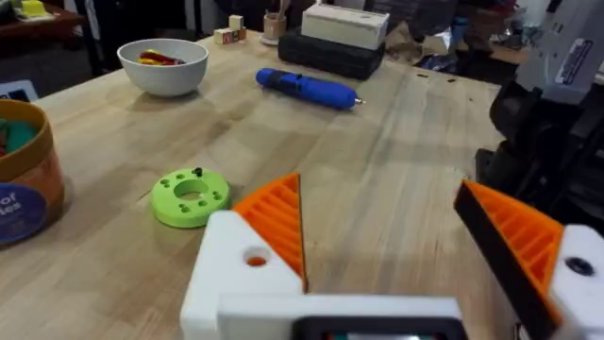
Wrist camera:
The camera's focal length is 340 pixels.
Give me the depth of the blue screwdriver seen at 307,90. (in inches) -> 25.5 inches.
What is the distance between the camera and the orange-brown bucket seen at 19,179 (inches)? -> 12.0 inches.
Which object has the greater depth, the black case seen at 329,52 or the point at 444,42? -> The point at 444,42.
the depth at the point at 38,263 (inches)? -> 12.6 inches.
What distance separates the point at 189,266 from the camera (inches)? -> 13.2 inches.
How far does the point at 83,191 lie from the point of view of this shot (inches)? -> 16.0 inches.
